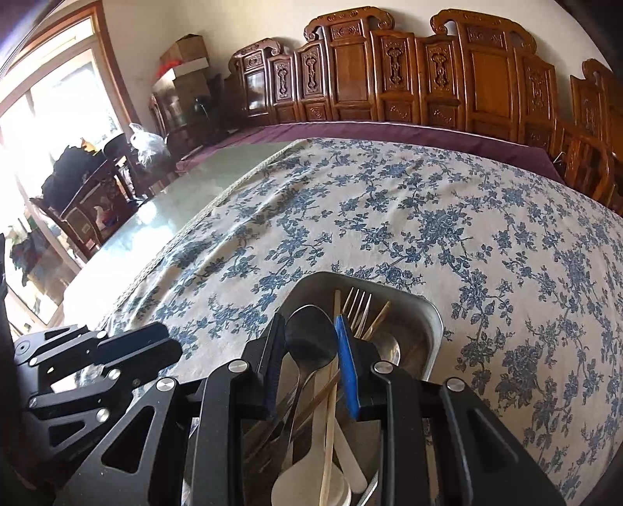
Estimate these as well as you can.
- camera proximity the dark metal spoon at (310, 337) vs the metal tray at (434, 323): The dark metal spoon.
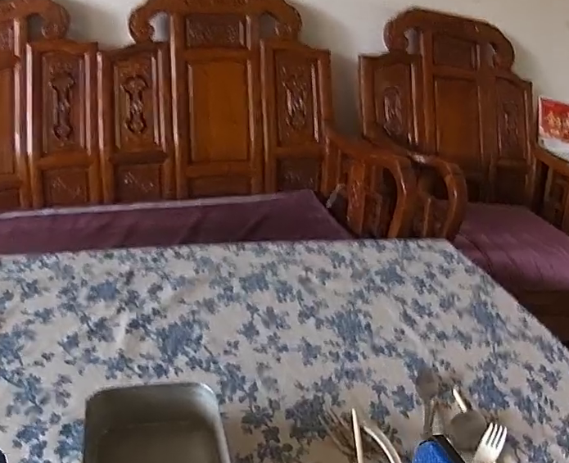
- camera proximity pixel (395, 49) vs pixel (562, 274): Pixel (562, 274).
